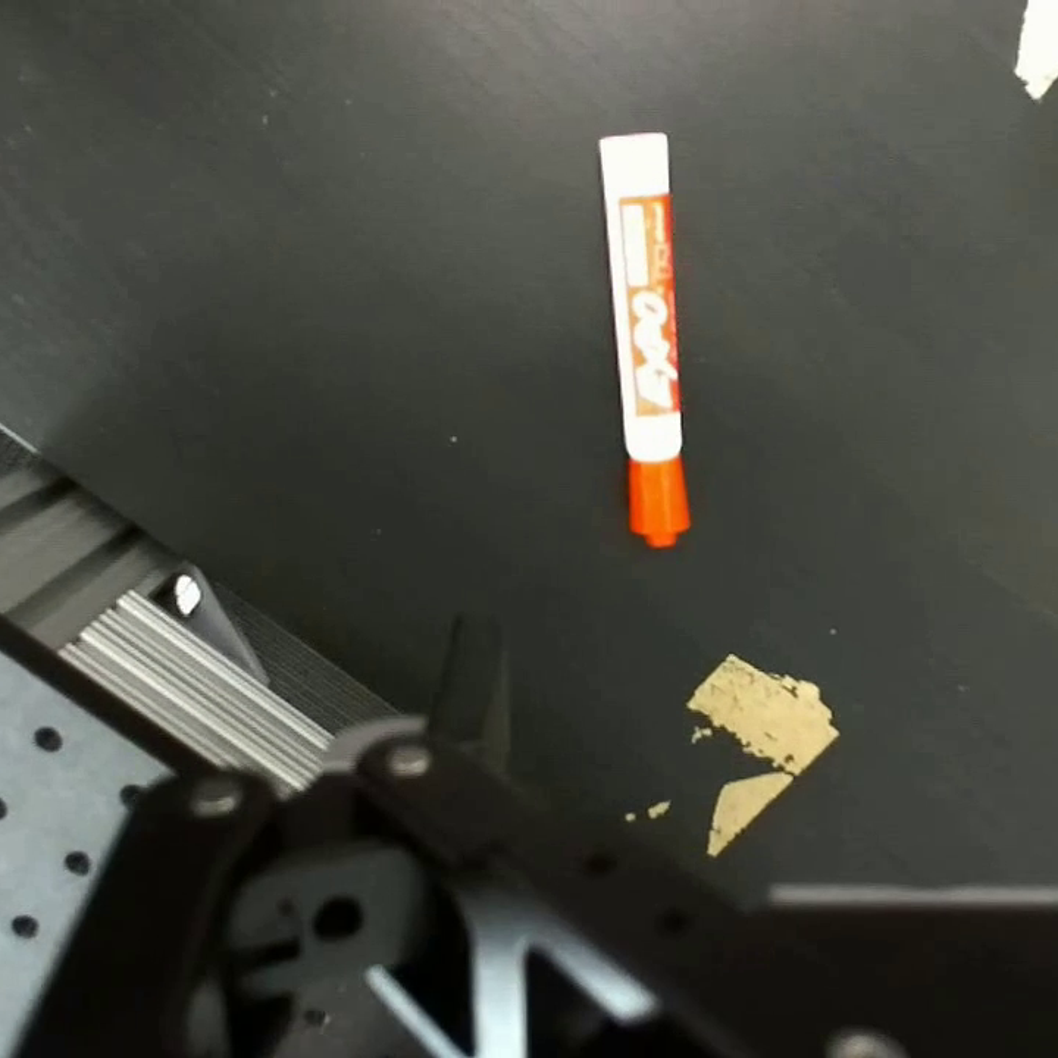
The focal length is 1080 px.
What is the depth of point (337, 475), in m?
0.343
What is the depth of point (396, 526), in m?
0.349
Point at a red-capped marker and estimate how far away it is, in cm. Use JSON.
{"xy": [650, 338], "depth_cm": 32.5}
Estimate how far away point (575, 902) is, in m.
0.086
